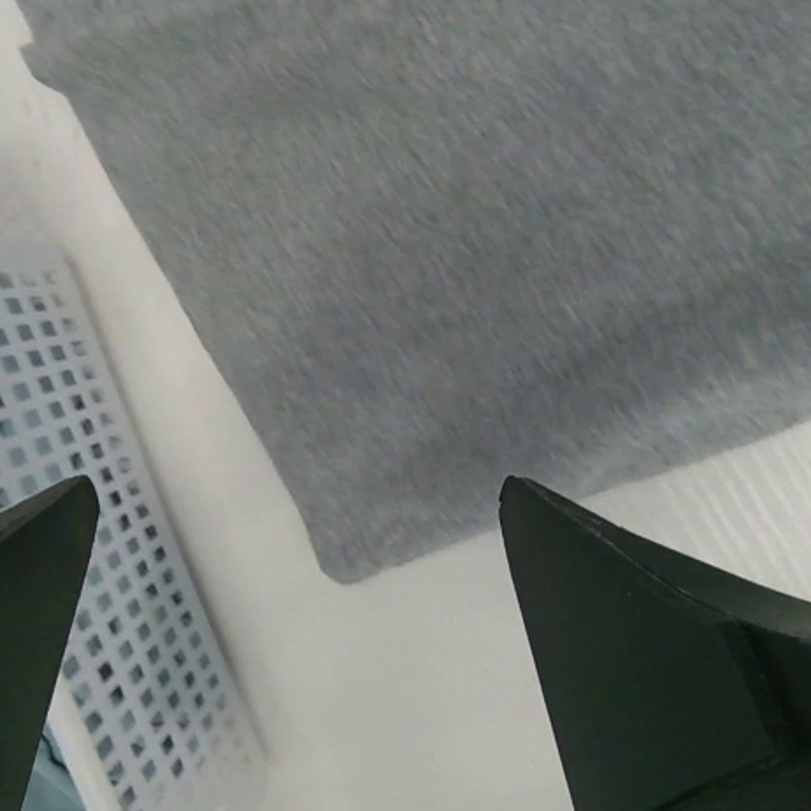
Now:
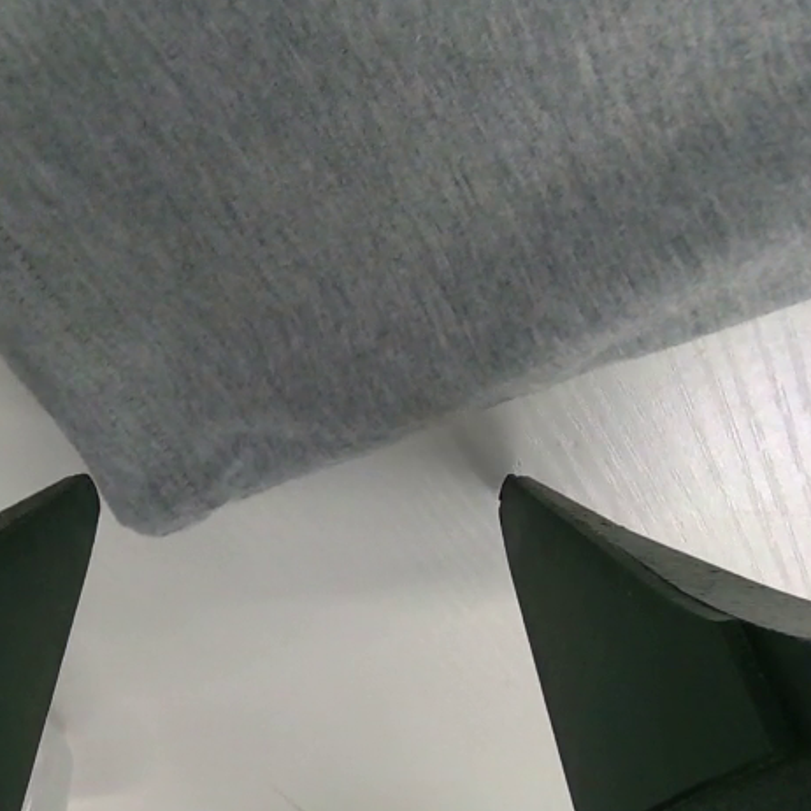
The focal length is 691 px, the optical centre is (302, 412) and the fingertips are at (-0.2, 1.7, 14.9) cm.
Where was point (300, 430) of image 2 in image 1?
[428, 514]
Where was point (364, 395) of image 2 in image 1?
[462, 491]
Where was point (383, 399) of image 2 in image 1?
[473, 493]
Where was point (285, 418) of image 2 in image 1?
[420, 505]
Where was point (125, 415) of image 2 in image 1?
[332, 500]
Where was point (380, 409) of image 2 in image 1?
[471, 500]
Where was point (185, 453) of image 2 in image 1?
[364, 528]
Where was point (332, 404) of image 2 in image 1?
[445, 496]
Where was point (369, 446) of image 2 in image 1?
[469, 527]
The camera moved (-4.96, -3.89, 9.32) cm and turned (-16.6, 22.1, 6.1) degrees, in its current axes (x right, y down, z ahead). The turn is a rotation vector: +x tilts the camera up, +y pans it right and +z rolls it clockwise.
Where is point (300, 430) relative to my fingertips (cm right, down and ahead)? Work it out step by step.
In image 1: (428, 514)
Lens distortion: small
With the camera's turn undone = (428, 514) rotated by (16.6, -22.1, -6.1) degrees = (156, 311)
Shift in x = 156 - 300 = -144 px
Pixels from centre = 156 - 302 = -146 px
Depth = (focal length * move right - pixels from centre * move ahead) / shift = (691 * (-4.96) - (-146) * 9.32) / (-144) = (-3427.36 - (-1360.72)) / (-144) = -2066.64 / (-144) = 14.4 cm
Right of the camera = (x - centre x) * depth / focal length = (300 - 302) * 14.4 / 691 = 0.0 cm
Down from the camera = (y - centre y) * depth / focal length = (430 - 412) * 14.4 / 691 = 0.4 cm
Offset = (right, down, depth) - fingertips = (0.0, 0.4, 14.4) - (-0.2, 1.7, 14.9) = (0.2, -1.3, -0.5) cm
Would the fingertips close on that exact spot? maybe
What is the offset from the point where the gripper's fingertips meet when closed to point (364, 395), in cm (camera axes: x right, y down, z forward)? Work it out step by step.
In image 1: (462, 491)
Lens distortion: small
With the camera's turn undone = (462, 491) rotated by (16.6, -22.1, -6.1) degrees = (187, 284)
Shift in x = 187 - 364 = -177 px
Pixels from centre = 187 - 302 = -115 px
Depth = (focal length * move right - pixels from centre * move ahead) / shift = (691 * (-4.96) - (-115) * 9.32) / (-177) = (-3427.36 - (-1071.8)) / (-177) = -2355.56 / (-177) = 13.3 cm
Right of the camera = (x - centre x) * depth / focal length = (364 - 302) * 13.3 / 691 = 1.2 cm
Down from the camera = (y - centre y) * depth / focal length = (395 - 412) * 13.3 / 691 = -0.3 cm
Offset = (right, down, depth) - fingertips = (1.2, -0.3, 13.3) - (-0.2, 1.7, 14.9) = (1.4, -2.0, -1.6) cm
Would the fingertips close on that exact spot? no
